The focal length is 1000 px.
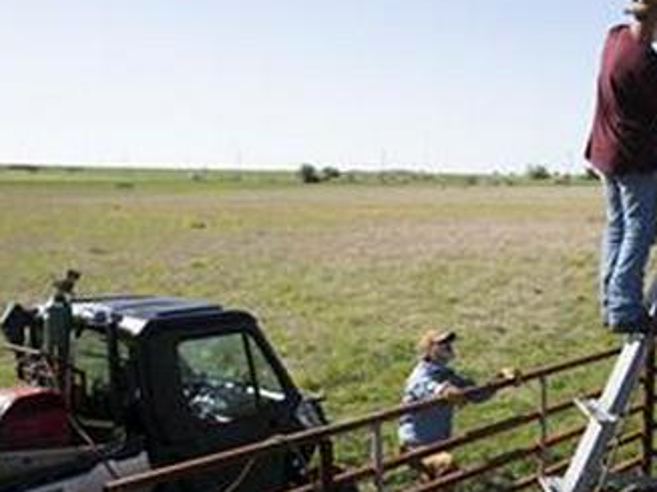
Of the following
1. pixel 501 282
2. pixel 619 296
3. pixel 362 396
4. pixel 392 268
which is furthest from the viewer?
pixel 392 268

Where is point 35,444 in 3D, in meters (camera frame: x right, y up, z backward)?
(-1.93, -1.33, -6.90)

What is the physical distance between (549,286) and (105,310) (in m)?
20.1

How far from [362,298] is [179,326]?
58.0 ft

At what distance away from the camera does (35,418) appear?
22.7 ft

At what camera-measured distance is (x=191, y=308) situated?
764 centimetres

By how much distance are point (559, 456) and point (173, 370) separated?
491 cm

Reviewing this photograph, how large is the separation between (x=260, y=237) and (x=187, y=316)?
128 ft

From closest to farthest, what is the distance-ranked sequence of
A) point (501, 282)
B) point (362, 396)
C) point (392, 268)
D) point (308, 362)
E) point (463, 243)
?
1. point (362, 396)
2. point (308, 362)
3. point (501, 282)
4. point (392, 268)
5. point (463, 243)

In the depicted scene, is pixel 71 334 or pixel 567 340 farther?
pixel 567 340

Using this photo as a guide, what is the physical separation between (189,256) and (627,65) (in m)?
32.3

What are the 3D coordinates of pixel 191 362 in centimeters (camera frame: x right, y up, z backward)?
(-100, -87, -756)

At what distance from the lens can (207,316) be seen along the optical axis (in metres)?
7.54

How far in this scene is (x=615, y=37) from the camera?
5151mm

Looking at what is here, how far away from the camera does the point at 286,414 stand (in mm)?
7793

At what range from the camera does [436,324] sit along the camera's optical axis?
20.4 meters

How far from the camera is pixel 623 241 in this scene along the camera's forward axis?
5089 millimetres

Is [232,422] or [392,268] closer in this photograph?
[232,422]

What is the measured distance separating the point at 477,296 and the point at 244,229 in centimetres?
2819

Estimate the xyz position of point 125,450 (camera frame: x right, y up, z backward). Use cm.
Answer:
(-139, -142, -707)

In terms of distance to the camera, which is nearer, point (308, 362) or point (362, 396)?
point (362, 396)

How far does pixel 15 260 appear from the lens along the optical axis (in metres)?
36.3

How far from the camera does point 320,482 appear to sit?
5.72 metres
